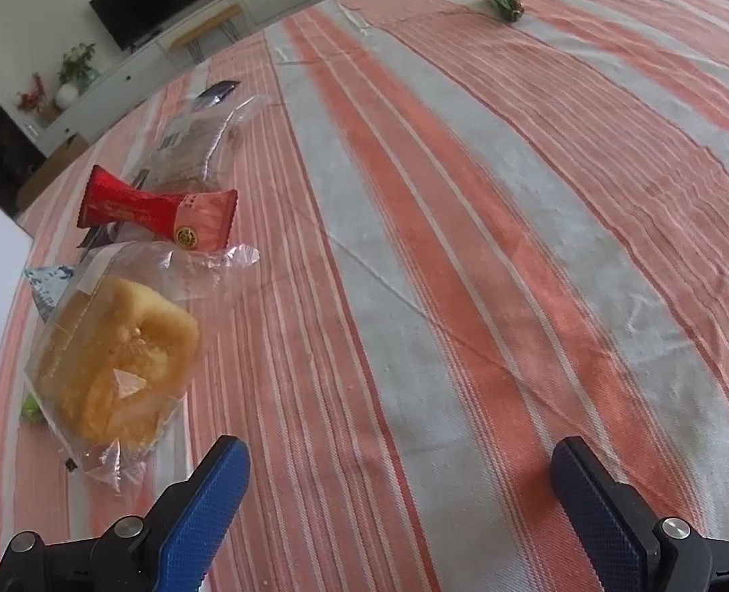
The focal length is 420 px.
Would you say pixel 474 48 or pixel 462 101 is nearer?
pixel 462 101

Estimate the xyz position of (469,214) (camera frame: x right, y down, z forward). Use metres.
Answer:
(0.045, -0.036, 0.174)

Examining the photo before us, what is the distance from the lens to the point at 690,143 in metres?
0.153

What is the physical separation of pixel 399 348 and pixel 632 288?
0.090m

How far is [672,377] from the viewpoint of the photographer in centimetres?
10.6

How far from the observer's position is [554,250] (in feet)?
0.489

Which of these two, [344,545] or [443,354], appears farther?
[443,354]

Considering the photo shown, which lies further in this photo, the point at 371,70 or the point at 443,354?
the point at 371,70

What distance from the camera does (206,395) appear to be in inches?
6.73

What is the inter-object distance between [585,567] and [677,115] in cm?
22.5

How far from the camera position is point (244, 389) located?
16.5 centimetres

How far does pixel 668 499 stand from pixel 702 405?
0.033 metres

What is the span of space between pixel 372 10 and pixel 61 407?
46.9 centimetres

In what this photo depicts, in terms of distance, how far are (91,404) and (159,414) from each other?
3.3cm

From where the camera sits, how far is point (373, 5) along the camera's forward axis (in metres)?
0.404

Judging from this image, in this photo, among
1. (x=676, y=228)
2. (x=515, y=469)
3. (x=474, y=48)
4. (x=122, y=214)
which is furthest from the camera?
(x=474, y=48)

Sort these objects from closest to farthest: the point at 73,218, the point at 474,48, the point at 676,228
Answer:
the point at 676,228 → the point at 474,48 → the point at 73,218

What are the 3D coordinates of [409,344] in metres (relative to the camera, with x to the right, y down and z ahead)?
(0.016, 0.017, 0.149)

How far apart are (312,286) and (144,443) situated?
10.3cm

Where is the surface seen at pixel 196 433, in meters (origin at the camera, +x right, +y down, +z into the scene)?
(-0.073, 0.057, 0.161)

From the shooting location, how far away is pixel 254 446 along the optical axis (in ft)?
0.486

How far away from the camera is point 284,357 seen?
166 mm

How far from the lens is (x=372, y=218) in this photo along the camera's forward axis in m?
0.192
